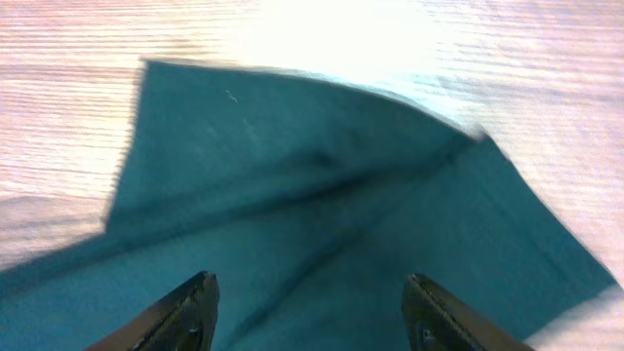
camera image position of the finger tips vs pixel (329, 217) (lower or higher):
lower
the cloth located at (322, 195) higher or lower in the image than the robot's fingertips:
higher
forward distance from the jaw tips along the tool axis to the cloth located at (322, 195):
10 cm
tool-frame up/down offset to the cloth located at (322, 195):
down 2 cm
